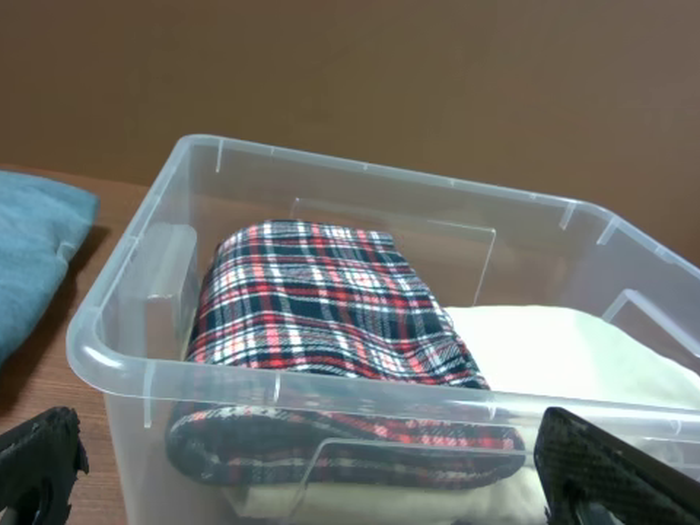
Please tell me the depth of the spot at (x=162, y=241) as seen from the camera. No need to be exact.

262 mm

From where this photo was taken, how far away is the spot at (x=6, y=320)? No need to be exact.

279 mm

With the spot at (x=635, y=481) as zero, what's the depth of the spot at (x=365, y=98)? No need to be exact.

487 mm

Determine the distance from the spot at (x=635, y=481) to the spot at (x=323, y=129). No need to be exact.

541 mm

What's the length of the vector from the spot at (x=365, y=98) to the spot at (x=375, y=168)? No need to be exact.

192 mm

